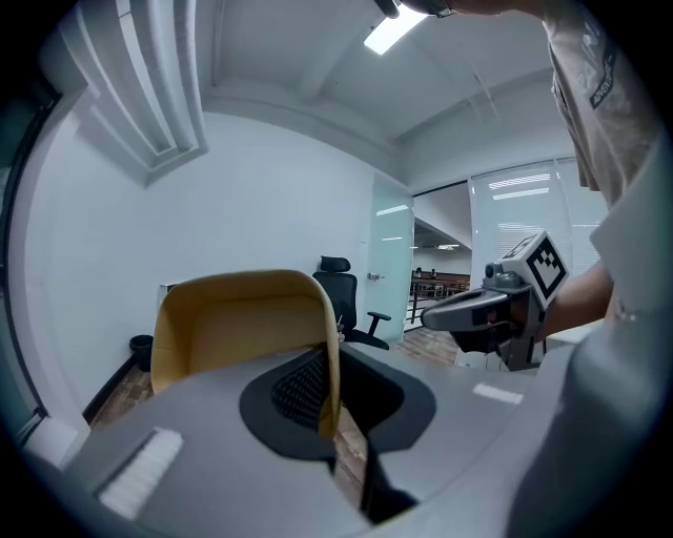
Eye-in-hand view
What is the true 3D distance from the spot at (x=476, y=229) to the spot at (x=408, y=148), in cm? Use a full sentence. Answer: Measured in 3D, the distance from the spot at (x=476, y=229) to the spot at (x=408, y=148) is 188.9 cm.
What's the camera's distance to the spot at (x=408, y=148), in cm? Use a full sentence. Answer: The spot at (x=408, y=148) has a depth from the camera of 229.0 cm.
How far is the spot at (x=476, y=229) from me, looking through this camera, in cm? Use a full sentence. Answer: Along the camera's viewing axis, the spot at (x=476, y=229) is 148.8 cm out.
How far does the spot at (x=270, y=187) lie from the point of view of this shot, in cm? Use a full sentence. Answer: The camera sees the spot at (x=270, y=187) at a depth of 135.6 cm.
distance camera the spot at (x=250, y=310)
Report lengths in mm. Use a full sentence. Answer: The z-distance from the camera to the spot at (x=250, y=310) is 139 mm.
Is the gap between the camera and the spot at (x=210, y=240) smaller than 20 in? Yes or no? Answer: no
